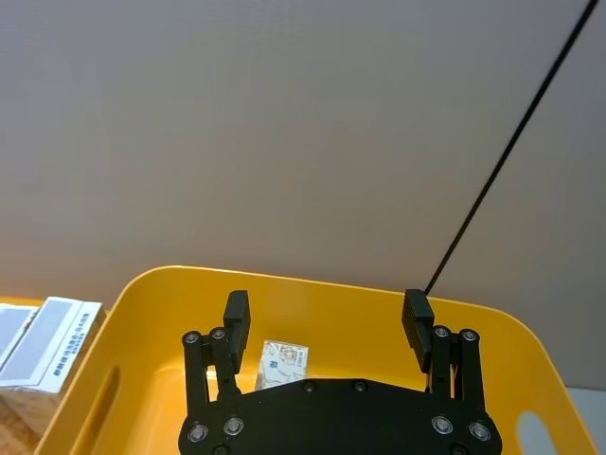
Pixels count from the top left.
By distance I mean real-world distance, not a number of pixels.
(1) Straight-line distance, the point at x=118, y=421 to the point at x=325, y=135? Reply in plain English.
Solution: Looks like 23.1 cm.
(2) What's the camera depth reading for the point at x=325, y=135? Reply in plain English.
Solution: The camera is 20.8 cm from the point at x=325, y=135.
(3) Is the point at x=218, y=51 nearer to the camera than the point at x=429, y=289, or the other way round? Reply in plain English.
Solution: The point at x=218, y=51, it seems.
(4) In this picture, how far from the camera is the point at x=476, y=108? Reply in plain English.
Solution: 19.4 cm or so.
